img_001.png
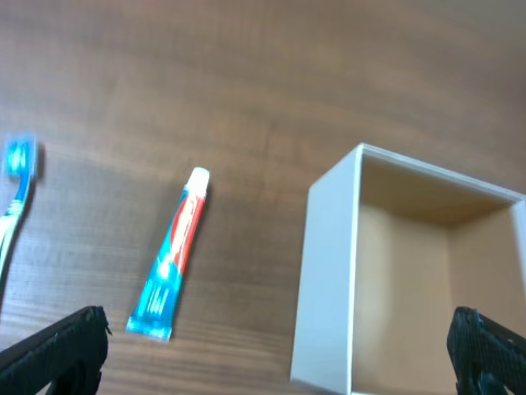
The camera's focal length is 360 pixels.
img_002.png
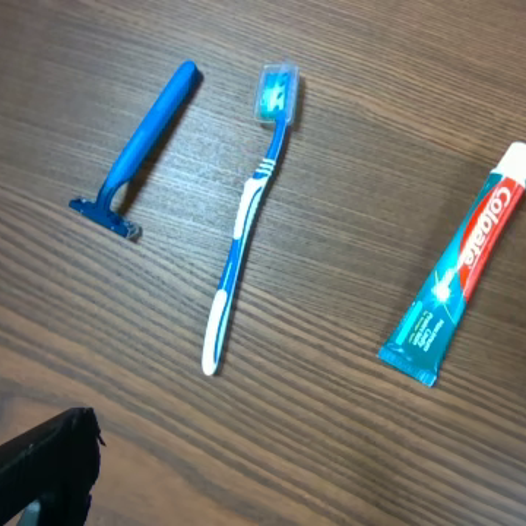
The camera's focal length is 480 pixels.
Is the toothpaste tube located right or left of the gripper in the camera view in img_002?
right
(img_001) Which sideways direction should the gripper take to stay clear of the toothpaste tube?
right
